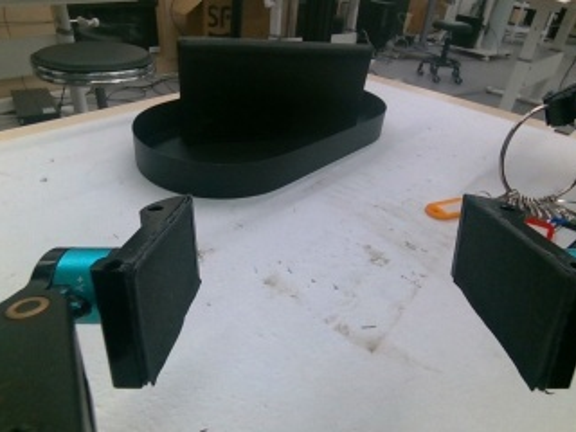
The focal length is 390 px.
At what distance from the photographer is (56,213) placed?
268 millimetres

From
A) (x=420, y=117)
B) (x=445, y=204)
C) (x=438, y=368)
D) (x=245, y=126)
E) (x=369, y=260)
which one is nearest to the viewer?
(x=438, y=368)

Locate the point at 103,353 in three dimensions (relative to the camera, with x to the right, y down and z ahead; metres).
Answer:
(-0.085, 0.064, 0.179)

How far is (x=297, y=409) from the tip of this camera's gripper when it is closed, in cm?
9.3

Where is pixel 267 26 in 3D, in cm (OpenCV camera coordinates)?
(-12.8, -119.0, 242.9)

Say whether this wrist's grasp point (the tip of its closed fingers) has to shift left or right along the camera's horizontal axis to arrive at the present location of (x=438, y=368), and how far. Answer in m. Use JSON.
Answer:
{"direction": "right", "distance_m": 0.062}

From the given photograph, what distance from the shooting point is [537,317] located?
0.248 feet

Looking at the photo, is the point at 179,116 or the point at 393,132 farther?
the point at 393,132

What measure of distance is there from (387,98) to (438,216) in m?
0.33

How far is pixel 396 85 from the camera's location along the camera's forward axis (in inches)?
26.93

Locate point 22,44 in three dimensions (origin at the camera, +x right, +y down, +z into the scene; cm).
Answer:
(-103.8, -67.3, 151.4)

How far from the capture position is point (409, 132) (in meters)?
0.46

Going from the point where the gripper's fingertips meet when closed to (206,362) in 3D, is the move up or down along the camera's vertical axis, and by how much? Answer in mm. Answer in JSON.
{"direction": "down", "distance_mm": 62}

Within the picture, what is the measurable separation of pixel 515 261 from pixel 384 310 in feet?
0.47

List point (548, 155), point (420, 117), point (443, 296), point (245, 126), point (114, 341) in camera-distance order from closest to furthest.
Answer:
point (114, 341), point (443, 296), point (245, 126), point (548, 155), point (420, 117)

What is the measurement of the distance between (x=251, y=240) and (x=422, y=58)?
375.0 centimetres

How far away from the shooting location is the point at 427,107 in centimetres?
55.9

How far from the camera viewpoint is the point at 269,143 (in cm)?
39.5

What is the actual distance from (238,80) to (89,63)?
83.6 cm

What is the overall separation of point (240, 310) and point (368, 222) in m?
0.13

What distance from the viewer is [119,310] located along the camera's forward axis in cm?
6.8

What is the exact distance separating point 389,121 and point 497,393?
1.216 ft

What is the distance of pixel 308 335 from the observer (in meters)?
0.20

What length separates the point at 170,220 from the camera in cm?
8.8

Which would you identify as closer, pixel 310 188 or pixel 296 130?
pixel 310 188

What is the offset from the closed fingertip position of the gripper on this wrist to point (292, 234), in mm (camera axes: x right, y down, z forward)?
(-8, 7, 158)

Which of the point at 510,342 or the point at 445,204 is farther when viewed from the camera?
the point at 445,204
